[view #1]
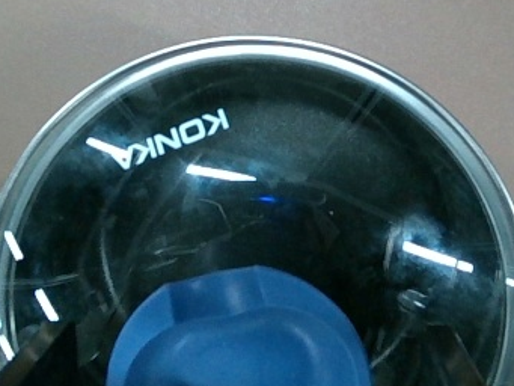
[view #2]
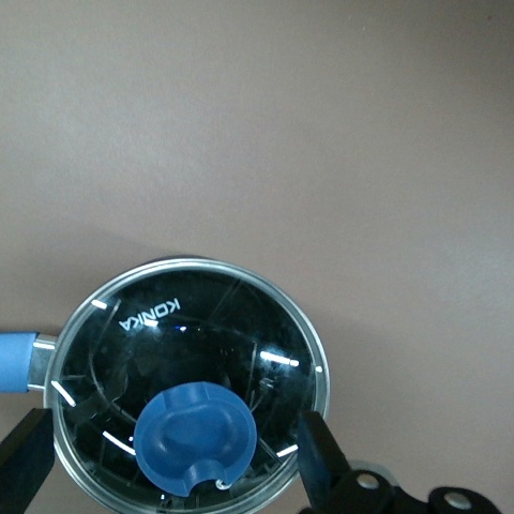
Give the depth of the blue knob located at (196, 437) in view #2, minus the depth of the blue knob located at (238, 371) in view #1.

2.8 inches

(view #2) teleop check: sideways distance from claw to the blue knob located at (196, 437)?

right: 0.3 inches

